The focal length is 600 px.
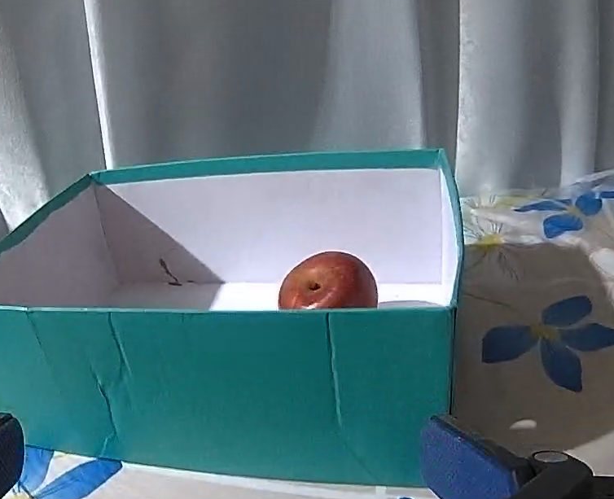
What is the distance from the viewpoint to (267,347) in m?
0.266

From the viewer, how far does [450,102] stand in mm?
573

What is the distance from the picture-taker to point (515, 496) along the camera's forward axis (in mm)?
79

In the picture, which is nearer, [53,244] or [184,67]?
[53,244]

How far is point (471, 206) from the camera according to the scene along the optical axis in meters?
0.580

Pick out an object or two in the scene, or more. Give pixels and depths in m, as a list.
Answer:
- red apple [328, 282]: 0.372 m
- box [211, 378]: 0.281 m

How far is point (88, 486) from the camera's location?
31.3 cm

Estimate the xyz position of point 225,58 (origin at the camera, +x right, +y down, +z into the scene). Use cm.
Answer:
(-7.1, -17.6, 53.6)

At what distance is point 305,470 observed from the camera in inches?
11.87

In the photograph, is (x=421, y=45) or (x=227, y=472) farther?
(x=421, y=45)

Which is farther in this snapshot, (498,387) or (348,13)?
(348,13)

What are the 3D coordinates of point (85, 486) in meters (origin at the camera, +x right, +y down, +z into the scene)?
(-0.125, 0.137, 0.314)

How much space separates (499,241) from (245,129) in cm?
25.7

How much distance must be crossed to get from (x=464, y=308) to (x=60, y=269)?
30.5 cm

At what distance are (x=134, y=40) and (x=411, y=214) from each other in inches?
11.16

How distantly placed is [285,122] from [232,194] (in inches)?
5.68

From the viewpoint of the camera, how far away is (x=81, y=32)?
0.508 m

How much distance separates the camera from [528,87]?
1.802ft
